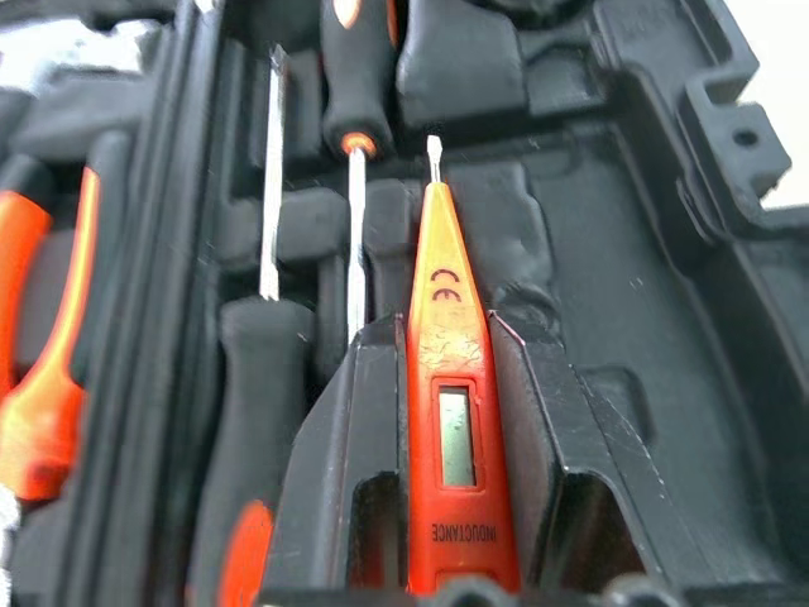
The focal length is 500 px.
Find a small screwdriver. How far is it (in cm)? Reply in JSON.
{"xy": [268, 331], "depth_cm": 11.2}
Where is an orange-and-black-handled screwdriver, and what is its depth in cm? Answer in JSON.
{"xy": [462, 531], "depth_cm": 7.4}
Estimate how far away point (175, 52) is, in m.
0.16
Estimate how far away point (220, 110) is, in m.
0.15
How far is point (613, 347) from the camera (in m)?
0.12
